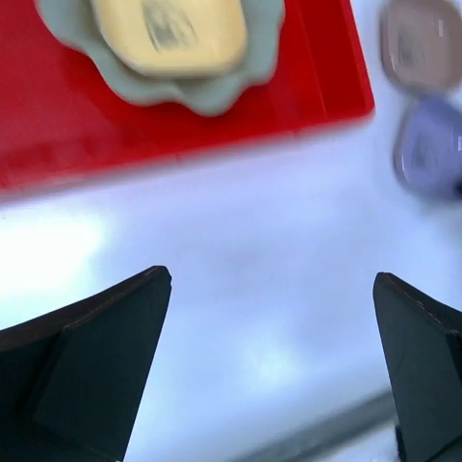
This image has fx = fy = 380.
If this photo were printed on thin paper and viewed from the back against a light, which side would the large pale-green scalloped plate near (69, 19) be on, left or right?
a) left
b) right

b) right

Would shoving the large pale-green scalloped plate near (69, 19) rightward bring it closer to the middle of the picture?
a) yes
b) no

a) yes

